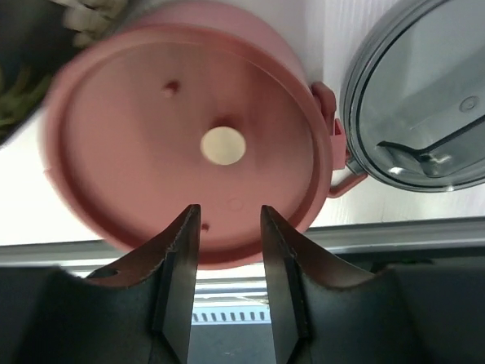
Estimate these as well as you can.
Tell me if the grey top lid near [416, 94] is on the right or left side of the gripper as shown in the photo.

Right.

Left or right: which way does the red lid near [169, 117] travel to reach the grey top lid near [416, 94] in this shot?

Right.

